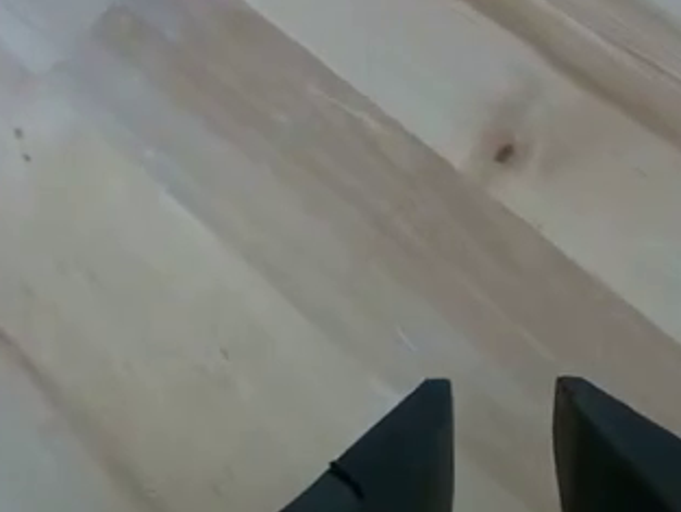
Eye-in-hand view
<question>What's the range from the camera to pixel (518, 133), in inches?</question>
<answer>Its depth is about 5.8 in.</answer>
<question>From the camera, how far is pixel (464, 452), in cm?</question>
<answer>Estimated at 13.3 cm.</answer>
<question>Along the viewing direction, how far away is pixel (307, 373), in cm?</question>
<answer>Close to 14.3 cm.</answer>
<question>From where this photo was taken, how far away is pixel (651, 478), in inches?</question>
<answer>2.6 in from the camera.</answer>
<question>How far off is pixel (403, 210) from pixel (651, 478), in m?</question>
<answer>Around 0.090 m.</answer>
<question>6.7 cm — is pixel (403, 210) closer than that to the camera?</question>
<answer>no</answer>
